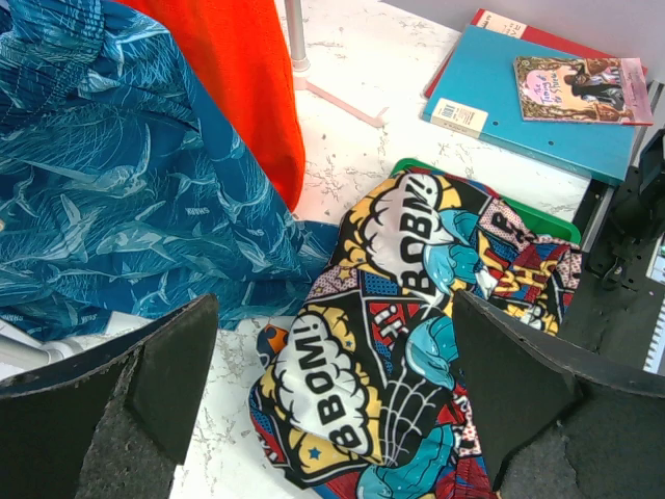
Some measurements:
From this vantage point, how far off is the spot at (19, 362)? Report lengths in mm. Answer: ~423 mm
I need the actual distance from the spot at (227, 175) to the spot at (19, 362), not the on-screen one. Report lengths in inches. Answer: ~13.0 in
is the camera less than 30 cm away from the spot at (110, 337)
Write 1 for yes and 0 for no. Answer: 0
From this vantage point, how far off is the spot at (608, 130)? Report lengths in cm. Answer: ~62.0 cm
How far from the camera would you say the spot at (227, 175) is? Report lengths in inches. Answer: ~11.8 in
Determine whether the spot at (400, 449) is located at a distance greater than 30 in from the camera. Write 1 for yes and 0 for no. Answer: 0
